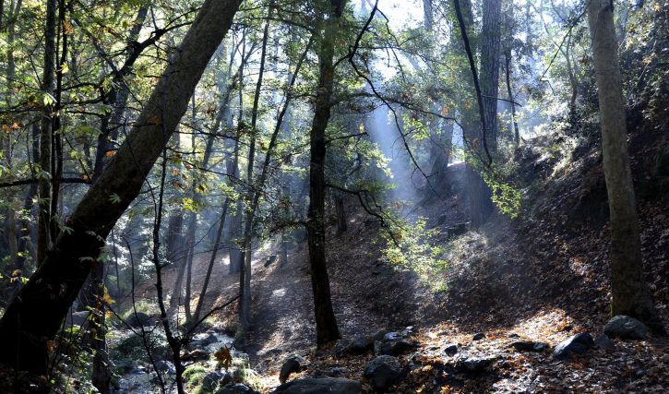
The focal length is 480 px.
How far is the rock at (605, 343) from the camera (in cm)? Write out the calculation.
Edge pixels: (595, 337), (615, 348)
Physical span ≈ 28.7 cm
Apparent span = sqrt((615 - 595)^2 + (348 - 337)^2) = 23 px
Depth = focal length * physical span / apparent span = 480 * 28.7 / 23 = 599.0 cm
